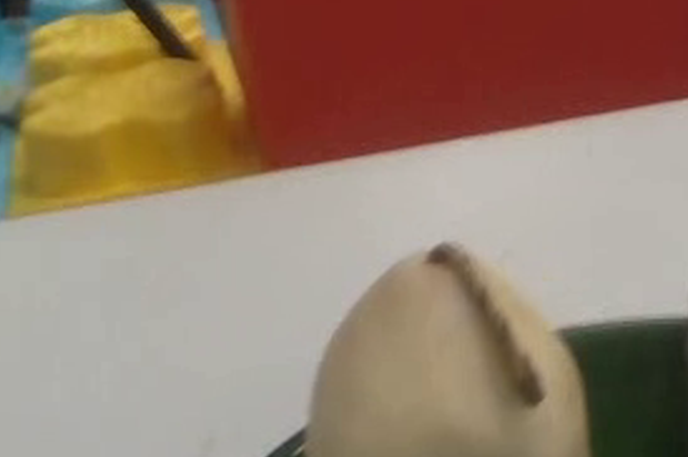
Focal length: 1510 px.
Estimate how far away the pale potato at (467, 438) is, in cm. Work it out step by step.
Physical size ≈ 6.4 cm
Edge pixels: (307, 438), (588, 438)
Apparent size = 588 − 307 = 281 px
Distance from the camera = focal length × physical size / apparent size = 1510 × 6.4 / 281 = 34.4 cm
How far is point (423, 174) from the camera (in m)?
0.63
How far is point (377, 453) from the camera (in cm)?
33.0
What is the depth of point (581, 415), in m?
0.36
